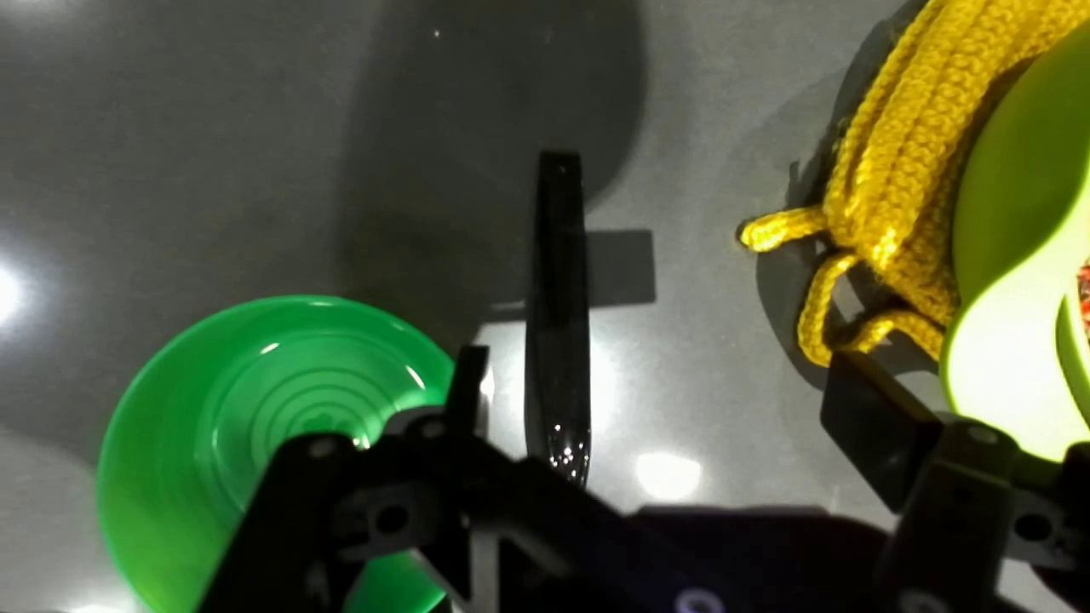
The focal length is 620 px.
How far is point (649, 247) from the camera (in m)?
0.262
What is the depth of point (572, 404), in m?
0.252
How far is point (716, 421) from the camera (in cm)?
27.4
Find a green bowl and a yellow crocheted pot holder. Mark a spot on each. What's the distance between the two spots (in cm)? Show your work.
Green bowl: pixel (296, 364), depth ≈ 23.4 cm
Yellow crocheted pot holder: pixel (971, 43), depth ≈ 24.5 cm
Offset in the image plane ≈ 28.8 cm
Depth offset = 24.5 − 23.4 = 1.1 cm
Distance = √(offset in the image plane² + depth offset²) = √(28.8² + 1.1²) = 28.8 cm
